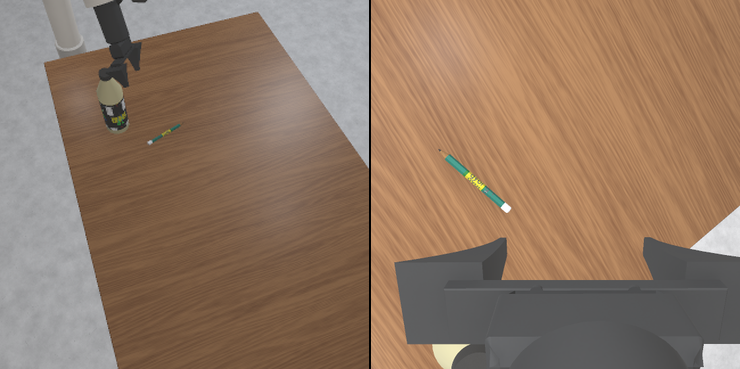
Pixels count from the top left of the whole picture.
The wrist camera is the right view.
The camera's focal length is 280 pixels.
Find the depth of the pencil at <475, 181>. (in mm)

361 mm

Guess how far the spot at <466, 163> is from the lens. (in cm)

37 cm

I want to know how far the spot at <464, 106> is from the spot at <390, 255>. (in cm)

20 cm

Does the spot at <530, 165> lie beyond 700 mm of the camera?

no

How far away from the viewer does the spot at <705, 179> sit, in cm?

48 cm

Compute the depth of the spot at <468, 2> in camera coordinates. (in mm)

382 mm

